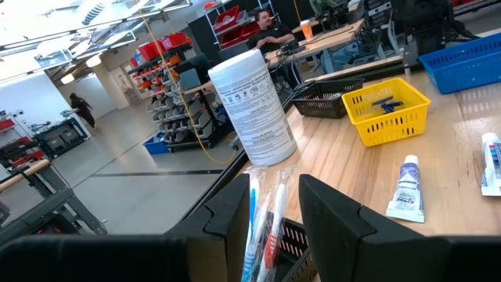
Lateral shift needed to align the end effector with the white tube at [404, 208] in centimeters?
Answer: Right 16.3 centimeters.
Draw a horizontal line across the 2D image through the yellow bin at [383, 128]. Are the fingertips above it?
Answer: No.
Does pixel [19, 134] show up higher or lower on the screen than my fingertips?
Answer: Higher.
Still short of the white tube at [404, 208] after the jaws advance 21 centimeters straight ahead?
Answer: No.
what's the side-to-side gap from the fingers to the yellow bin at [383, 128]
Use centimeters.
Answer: Right 19.8 centimeters.
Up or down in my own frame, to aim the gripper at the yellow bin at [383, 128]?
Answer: Down.
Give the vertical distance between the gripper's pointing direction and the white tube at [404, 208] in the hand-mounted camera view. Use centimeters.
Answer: Down 11.3 centimeters.
